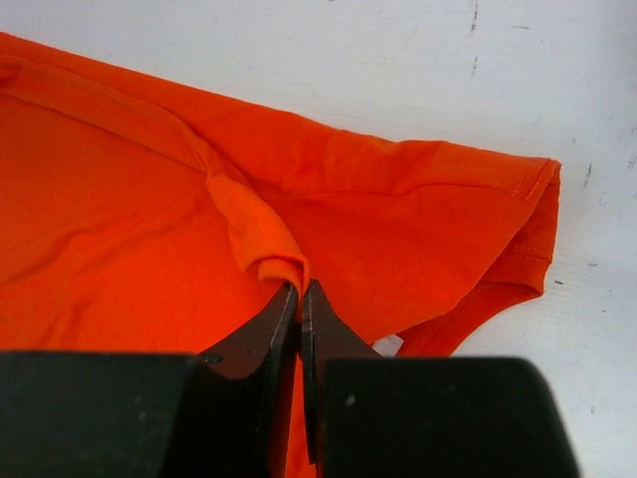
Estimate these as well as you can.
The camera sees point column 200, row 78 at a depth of 33.1 cm.
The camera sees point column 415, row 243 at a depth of 25.2 cm.
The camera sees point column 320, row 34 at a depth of 30.5 cm.
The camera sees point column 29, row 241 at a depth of 35.2 cm.
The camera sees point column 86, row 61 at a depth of 36.3 cm.
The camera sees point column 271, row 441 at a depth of 6.3 cm.
